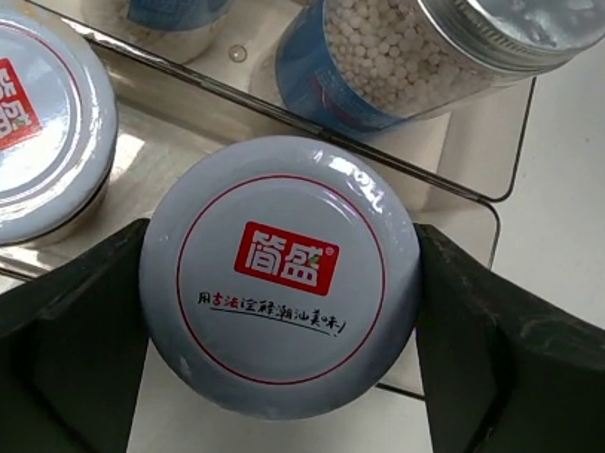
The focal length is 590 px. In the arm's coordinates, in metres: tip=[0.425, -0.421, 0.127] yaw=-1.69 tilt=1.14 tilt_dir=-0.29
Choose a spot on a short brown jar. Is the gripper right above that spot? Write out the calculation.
Short brown jar: at (280, 281)
Where the gripper would land: (284, 235)
Error right in the image ≈ -0.010 m
Error up in the image ≈ -0.012 m
Image right, in the arm's axes = (cos(yaw), sin(yaw)) = (cos(-1.69), sin(-1.69)) = (-0.119, -0.993)
Image up, in the arm's axes = (-sin(yaw), cos(yaw)) = (0.993, -0.119)
Move = error right × image right + error up × image up = -0.010 × (-0.119, -0.993) + (-0.012) × (0.993, -0.119) = (-0.011, 0.011) m
Goal = tip + move = (0.425, -0.421) + (-0.011, 0.011) = (0.414, -0.410) m
Distance to move = √((-0.011)² + 0.011²) = 0.016 m
Lined up (within 0.02 m)? 0.016 < 0.02, so yes
